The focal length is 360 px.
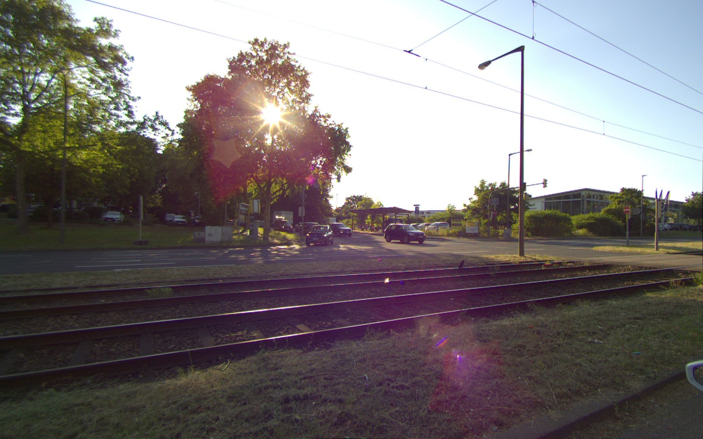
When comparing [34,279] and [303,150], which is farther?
[303,150]

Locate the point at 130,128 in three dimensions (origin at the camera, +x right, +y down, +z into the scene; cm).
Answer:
(-1597, -642, 2572)

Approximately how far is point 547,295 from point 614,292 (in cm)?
236

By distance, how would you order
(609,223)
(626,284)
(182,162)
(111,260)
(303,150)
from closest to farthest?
1. (626,284)
2. (111,260)
3. (303,150)
4. (182,162)
5. (609,223)

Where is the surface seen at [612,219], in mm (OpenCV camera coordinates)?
(43420, -417, 60519)

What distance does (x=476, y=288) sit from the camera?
27.8 feet

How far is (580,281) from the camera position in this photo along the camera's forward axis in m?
10.3

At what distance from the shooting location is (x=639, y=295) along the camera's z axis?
749cm

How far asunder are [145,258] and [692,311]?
16757mm

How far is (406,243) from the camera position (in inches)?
1098

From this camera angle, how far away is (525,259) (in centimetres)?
1601

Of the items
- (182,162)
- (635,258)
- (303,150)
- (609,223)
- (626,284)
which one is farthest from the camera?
(609,223)

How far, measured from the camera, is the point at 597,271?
40.9ft

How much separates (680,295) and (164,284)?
10759 mm

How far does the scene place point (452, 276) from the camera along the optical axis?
34.9 feet

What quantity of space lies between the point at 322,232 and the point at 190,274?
1940 centimetres

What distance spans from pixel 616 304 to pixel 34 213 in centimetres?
5131

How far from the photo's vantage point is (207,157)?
3421cm

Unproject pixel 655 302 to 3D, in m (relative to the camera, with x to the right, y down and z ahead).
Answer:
(5.56, 1.43, 6.65)

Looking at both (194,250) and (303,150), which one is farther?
(303,150)

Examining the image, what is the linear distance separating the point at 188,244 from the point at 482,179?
38.4 metres

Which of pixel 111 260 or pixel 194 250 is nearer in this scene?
pixel 111 260

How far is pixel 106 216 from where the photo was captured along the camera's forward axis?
43520 mm
